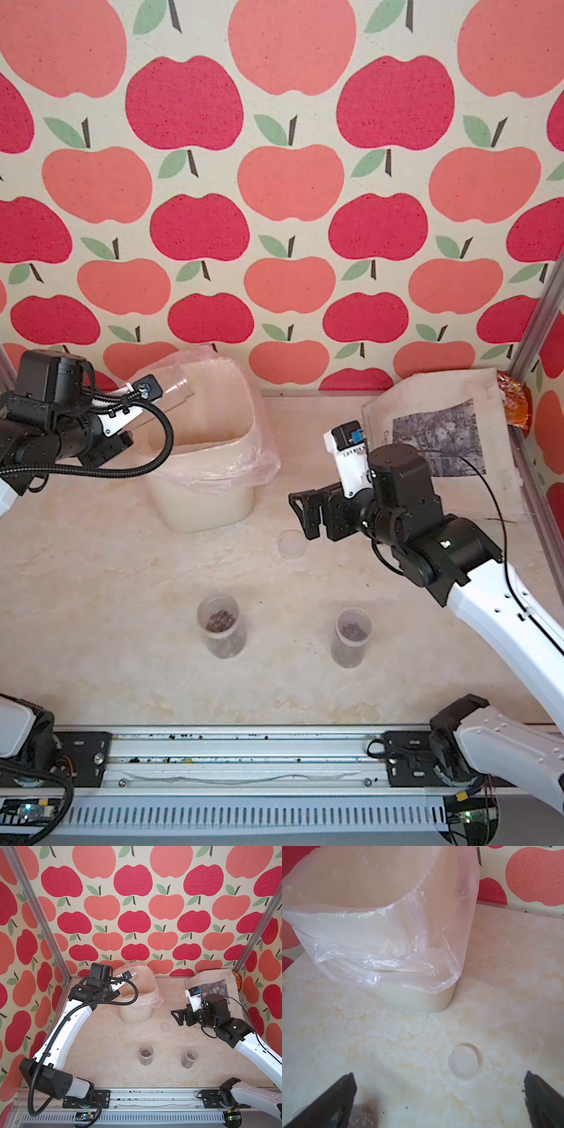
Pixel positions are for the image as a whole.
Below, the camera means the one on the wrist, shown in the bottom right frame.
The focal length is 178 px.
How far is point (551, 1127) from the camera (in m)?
0.081
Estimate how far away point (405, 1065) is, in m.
0.352
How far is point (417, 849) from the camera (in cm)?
28.7
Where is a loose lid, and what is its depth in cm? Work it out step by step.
Pixel: (463, 1064)
Opposite edges: (447, 1062), (478, 1062)
Size in pixels = 478 - 447 = 31 px
True size ~ 5.6 cm
Distance from the camera = focal length * true size / size in pixels = 178 * 5.6 / 31 = 32.2 cm
